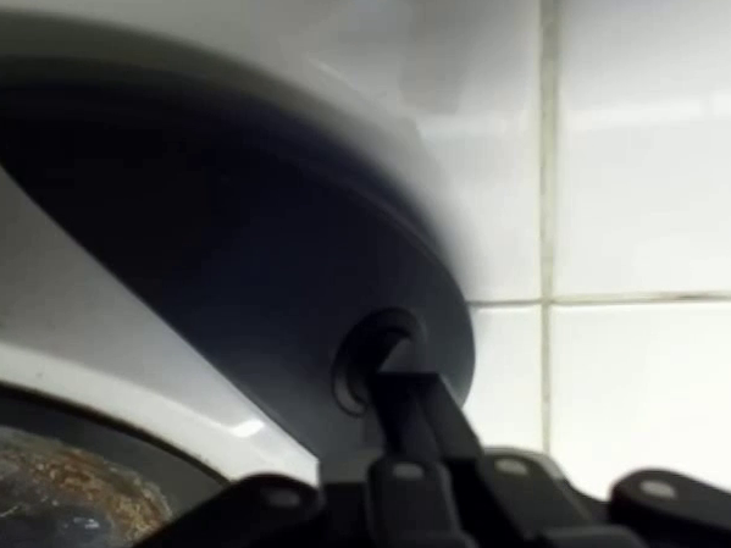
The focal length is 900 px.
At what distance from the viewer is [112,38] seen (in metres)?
0.165

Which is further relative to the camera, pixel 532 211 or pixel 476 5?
pixel 532 211

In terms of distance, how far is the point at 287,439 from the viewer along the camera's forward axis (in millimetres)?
169

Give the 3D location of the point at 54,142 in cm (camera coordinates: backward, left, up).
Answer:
(-16.3, 5.8, 2.5)

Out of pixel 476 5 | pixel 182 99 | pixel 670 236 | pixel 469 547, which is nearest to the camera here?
pixel 469 547

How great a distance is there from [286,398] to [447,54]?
0.069 metres

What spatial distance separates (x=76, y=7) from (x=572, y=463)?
195 mm

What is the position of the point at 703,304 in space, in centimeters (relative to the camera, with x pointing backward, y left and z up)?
(-21.3, -7.5, -0.7)

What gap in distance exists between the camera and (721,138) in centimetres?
17.5

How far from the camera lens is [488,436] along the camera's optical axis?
0.884 ft

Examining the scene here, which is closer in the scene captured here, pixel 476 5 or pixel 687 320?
pixel 476 5

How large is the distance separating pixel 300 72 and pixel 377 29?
0.017 metres

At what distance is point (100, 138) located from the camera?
16.3 centimetres

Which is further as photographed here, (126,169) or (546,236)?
(546,236)

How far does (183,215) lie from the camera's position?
0.164 metres

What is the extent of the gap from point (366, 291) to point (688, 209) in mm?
67

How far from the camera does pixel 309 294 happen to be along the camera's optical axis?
0.171m

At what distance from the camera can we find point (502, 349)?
23.5 cm

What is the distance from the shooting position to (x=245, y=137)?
0.560 ft

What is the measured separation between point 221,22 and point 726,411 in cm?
16.9

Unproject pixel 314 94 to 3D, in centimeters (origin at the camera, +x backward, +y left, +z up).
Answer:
(-17.3, 1.0, 3.4)

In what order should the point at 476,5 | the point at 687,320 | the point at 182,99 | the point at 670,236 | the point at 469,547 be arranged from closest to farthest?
the point at 469,547
the point at 476,5
the point at 182,99
the point at 670,236
the point at 687,320

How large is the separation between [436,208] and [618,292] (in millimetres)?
49
